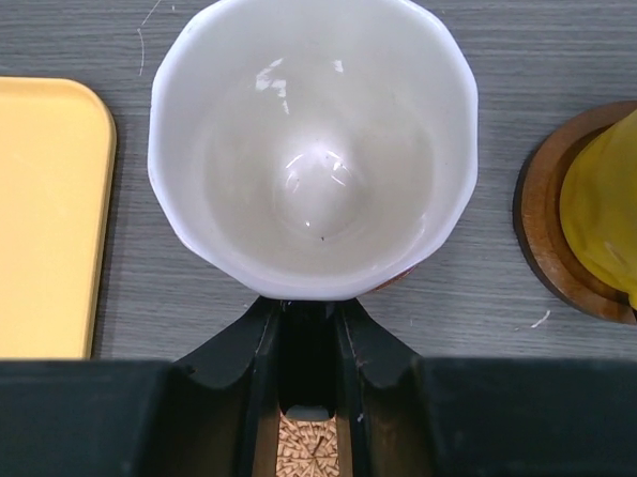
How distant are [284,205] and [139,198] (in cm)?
13.3

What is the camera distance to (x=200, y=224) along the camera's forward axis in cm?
10.6

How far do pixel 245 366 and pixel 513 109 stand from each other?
0.677 feet

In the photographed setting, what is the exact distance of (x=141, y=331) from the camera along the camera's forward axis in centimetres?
22.6

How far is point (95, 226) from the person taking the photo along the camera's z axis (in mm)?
228

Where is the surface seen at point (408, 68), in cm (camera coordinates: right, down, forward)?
(2.3, -4.3, 10.6)

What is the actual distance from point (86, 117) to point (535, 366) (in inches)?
10.36

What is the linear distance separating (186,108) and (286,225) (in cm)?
4.7

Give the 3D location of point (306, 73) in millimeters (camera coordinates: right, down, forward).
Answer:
(-3, -45, 115)

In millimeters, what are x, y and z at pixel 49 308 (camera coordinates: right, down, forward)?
(-149, 39, 229)

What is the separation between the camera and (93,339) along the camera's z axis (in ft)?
0.748

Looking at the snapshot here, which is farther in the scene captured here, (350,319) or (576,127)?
(576,127)

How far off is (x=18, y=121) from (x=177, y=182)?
0.200 metres

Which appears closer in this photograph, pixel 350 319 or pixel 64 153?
pixel 350 319

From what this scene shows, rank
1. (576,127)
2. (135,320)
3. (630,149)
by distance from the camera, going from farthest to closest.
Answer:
(135,320), (576,127), (630,149)

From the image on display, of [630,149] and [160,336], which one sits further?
[160,336]

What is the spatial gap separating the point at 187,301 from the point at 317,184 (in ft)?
0.411

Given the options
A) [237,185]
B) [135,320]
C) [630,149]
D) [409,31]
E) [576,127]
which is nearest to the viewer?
[409,31]

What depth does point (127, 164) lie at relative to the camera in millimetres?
236

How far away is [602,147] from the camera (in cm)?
17.2

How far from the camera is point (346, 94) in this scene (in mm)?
120

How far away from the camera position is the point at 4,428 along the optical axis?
1.20 inches

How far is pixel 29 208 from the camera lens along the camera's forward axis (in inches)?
9.26
